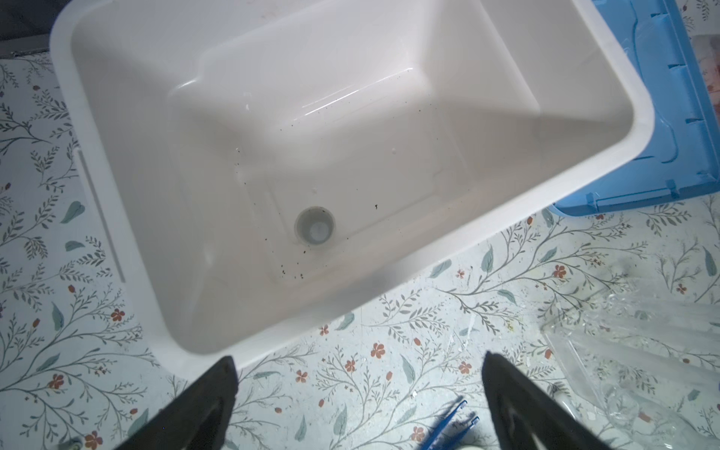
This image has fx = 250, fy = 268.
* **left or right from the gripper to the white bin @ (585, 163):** Right.
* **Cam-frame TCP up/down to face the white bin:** Up.
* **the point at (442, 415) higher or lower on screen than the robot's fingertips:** Lower.
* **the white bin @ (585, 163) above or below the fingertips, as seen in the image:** Above.
